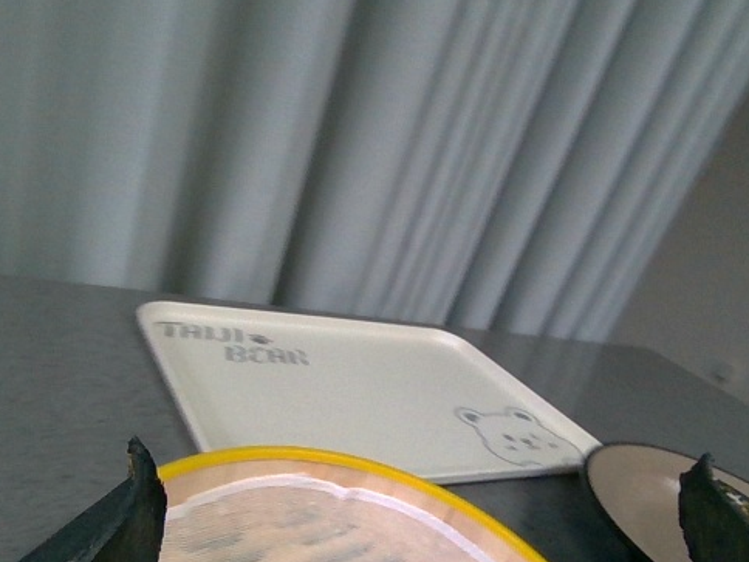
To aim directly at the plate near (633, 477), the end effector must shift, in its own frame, down.
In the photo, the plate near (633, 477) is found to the right of the gripper.
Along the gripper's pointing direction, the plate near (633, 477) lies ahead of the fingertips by 12 inches.
